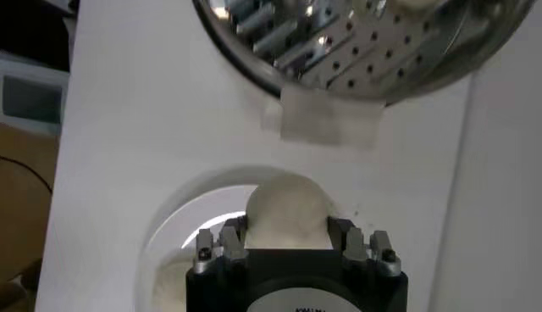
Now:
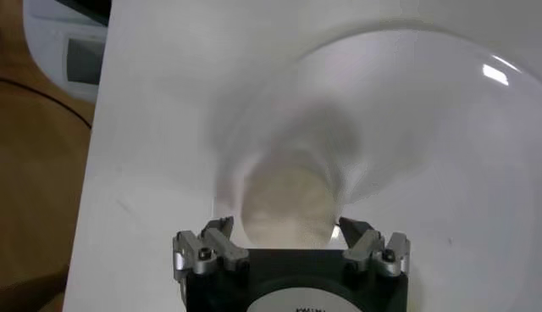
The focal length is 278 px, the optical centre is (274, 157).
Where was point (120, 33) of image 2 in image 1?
[66, 166]
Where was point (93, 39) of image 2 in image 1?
[31, 78]
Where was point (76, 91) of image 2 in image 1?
[17, 124]
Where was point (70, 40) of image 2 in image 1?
[6, 77]
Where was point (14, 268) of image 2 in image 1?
out of view
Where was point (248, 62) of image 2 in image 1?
[159, 189]
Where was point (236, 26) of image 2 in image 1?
[151, 165]
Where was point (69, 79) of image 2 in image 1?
[5, 113]
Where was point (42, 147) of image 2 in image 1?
out of view
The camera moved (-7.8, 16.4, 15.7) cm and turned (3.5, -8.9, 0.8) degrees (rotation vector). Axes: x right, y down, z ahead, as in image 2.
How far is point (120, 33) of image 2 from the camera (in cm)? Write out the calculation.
Match in image 1: (66, 166)
Lens distortion: small
Without the rotation = (66, 166) rotated by (-3.5, 8.9, -0.8) degrees = (126, 184)
Shift in y = 184 - 33 = 151 px
Pixels from centre = 184 - 157 = 27 px
Depth = (focal length * move down - pixels from centre * move ahead) / shift = (278 * 16.4 - 27 * 15.7) / 151 = (4559.2 - 423.9) / 151 = 4135.3 / 151 = 27.4 cm
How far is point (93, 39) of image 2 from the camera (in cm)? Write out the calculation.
Match in image 1: (31, 78)
Lens distortion: small
Without the rotation = (31, 78) rotated by (-3.5, 8.9, -0.8) degrees = (100, 106)
Shift in y = 106 - 39 = 67 px
Pixels from centre = 106 - 157 = -51 px
Depth = (focal length * move down - pixels from centre * move ahead) / shift = (278 * 16.4 - (-51) * 15.7) / 67 = (4559.2 - (-800.7)) / 67 = 5359.9 / 67 = 80.0 cm
